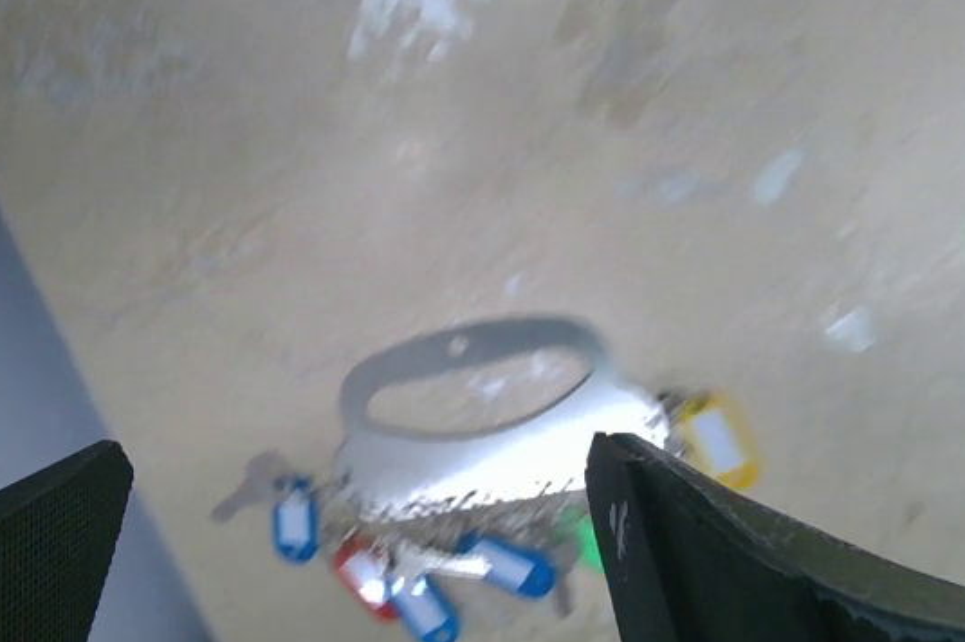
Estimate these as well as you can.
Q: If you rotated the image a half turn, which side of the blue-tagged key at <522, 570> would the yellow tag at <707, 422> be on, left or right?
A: left
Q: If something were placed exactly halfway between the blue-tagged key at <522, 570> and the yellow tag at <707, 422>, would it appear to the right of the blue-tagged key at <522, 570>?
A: yes
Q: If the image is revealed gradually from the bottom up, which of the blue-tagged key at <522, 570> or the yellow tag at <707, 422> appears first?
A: the blue-tagged key
